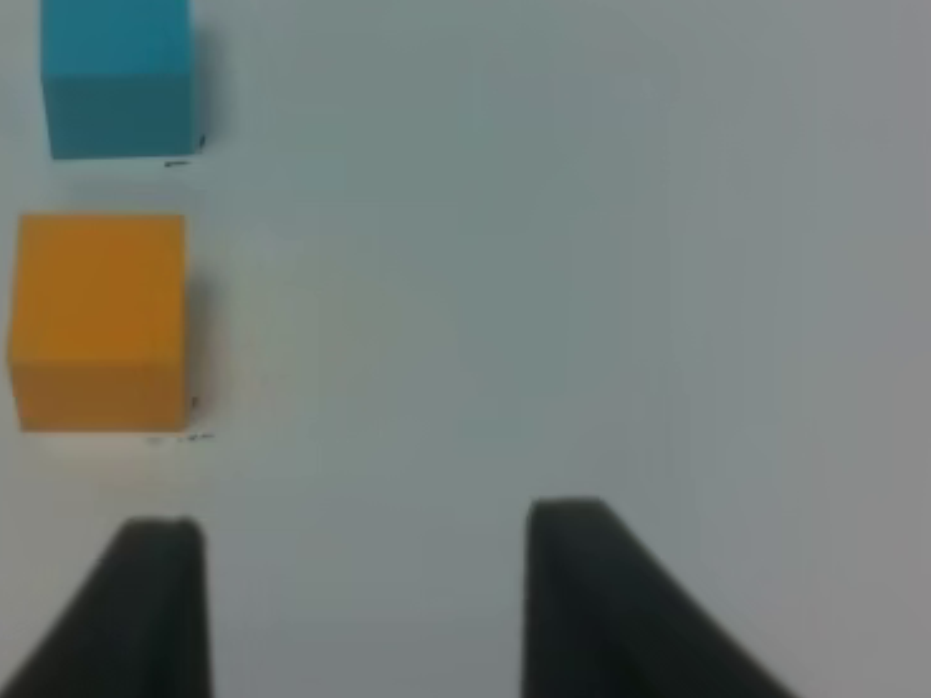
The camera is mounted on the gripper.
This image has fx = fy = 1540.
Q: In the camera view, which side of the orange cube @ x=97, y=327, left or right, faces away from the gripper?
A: Left
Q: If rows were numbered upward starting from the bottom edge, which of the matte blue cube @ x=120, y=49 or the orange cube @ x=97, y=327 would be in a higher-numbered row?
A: The matte blue cube
